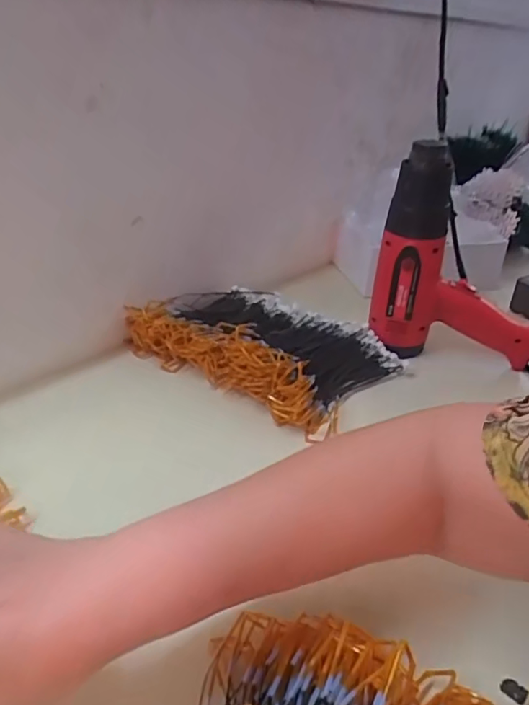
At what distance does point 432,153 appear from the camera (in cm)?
52.4

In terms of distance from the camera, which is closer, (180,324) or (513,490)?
(513,490)

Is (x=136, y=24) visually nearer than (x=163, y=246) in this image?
Yes

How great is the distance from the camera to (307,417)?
52.0 cm

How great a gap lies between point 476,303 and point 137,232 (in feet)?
1.342

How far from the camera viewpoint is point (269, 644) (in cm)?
31.3

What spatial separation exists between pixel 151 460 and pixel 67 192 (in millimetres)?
319

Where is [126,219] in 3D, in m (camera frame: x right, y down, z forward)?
(-0.167, -0.161, 0.634)

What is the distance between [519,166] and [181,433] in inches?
35.25

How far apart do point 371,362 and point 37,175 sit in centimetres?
42.2

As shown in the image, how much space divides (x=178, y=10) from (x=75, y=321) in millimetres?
336

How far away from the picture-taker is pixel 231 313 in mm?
690

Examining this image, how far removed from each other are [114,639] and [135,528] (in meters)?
0.052

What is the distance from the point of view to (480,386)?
1.998ft

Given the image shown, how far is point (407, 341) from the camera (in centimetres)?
61.4

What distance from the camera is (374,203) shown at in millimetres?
817

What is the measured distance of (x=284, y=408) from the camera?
1.643 feet

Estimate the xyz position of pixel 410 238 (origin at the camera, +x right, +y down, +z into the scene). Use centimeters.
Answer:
(15.7, -12.2, 56.3)

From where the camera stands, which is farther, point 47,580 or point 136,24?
point 136,24

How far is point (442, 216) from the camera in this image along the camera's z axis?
554 mm

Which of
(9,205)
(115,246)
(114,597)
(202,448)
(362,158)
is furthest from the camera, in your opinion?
(362,158)

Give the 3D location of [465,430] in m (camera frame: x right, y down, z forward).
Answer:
(0.113, 0.044, 0.293)

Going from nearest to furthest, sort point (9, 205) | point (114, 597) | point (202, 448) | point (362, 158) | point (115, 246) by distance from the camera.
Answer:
1. point (114, 597)
2. point (202, 448)
3. point (9, 205)
4. point (115, 246)
5. point (362, 158)
